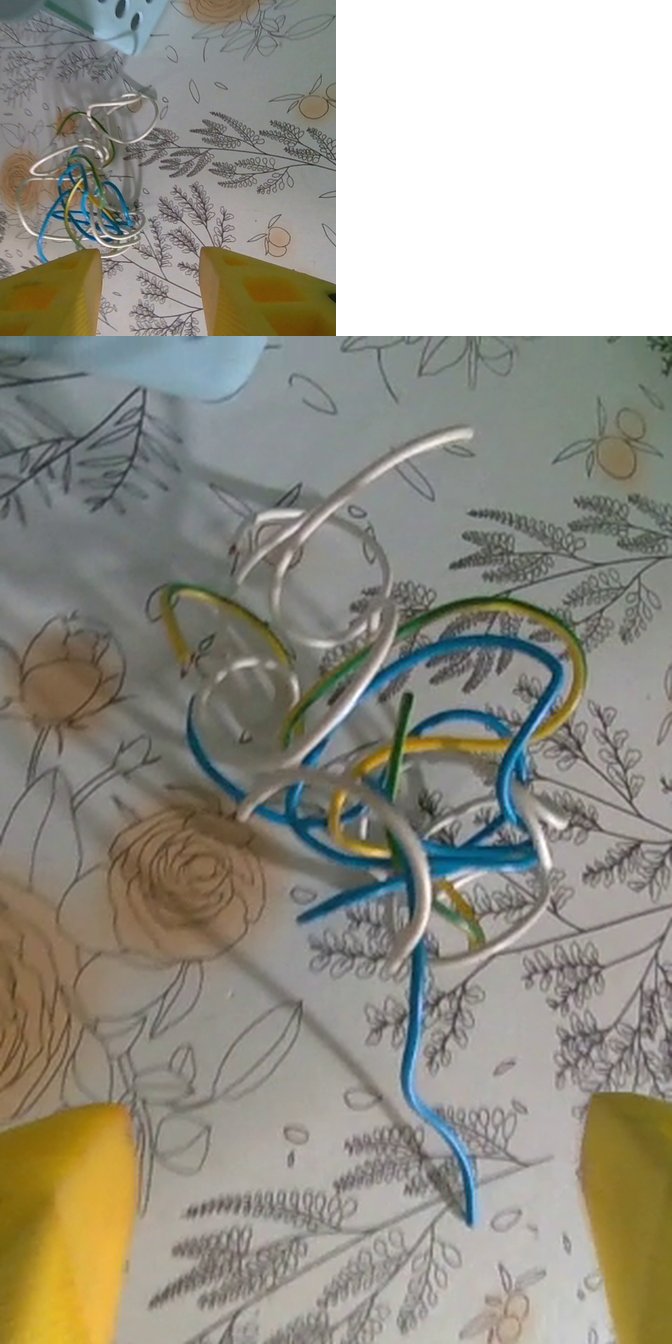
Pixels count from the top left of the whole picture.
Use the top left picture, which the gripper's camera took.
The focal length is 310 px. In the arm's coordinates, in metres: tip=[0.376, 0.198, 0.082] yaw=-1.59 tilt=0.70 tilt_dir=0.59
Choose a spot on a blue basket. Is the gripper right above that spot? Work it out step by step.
Blue basket: pixel (120, 10)
Spot straight below the gripper: (207, 230)
Gap right in the image ≈ -0.025 m
Gap up in the image ≈ 0.101 m
Image right, in the arm's axes = (cos(yaw), sin(yaw)) = (cos(-1.59), sin(-1.59)) = (-0.019, -1.000)
Image up, in the arm's axes = (-sin(yaw), cos(yaw)) = (1.000, -0.019)
Move = gap right * image right + gap up * image up = -0.025 * (-0.019, -1.000) + 0.101 * (1.000, -0.019) = (0.101, 0.023) m
New position = tip + move = (0.376, 0.198) + (0.101, 0.023) = (0.477, 0.221) m
Length of the move = sqrt(0.101^2 + 0.023^2) = 0.104 m
Lined up (within 0.02 m)? 0.104 >= 0.02, so no
